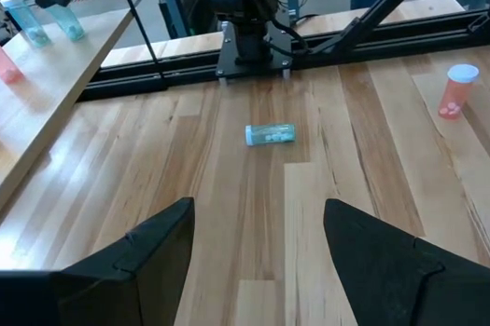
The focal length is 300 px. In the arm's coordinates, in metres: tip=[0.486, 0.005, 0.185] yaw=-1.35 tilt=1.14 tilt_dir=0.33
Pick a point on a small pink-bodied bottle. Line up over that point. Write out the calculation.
Small pink-bodied bottle: at (463, 74)
Spot straight below the gripper: below the image
Error right in the image ≈ 0.215 m
Error up in the image ≈ 0.239 m
Image right, in the arm's axes = (cos(yaw), sin(yaw)) = (cos(-1.35), sin(-1.35)) = (0.219, -0.976)
Image up, in the arm's axes = (-sin(yaw), cos(yaw)) = (0.976, 0.219)
Move = error right × image right + error up × image up = 0.215 × (0.219, -0.976) + 0.239 × (0.976, 0.219) = (0.280, -0.157) m
Target = tip + move = (0.486, 0.005) + (0.280, -0.157) = (0.766, -0.152) m
Length of the move = √(0.280² + (-0.157)²) = 0.321 m
Lined up before the move (within 0.02 m)? 0.321 ≥ 0.02, so no
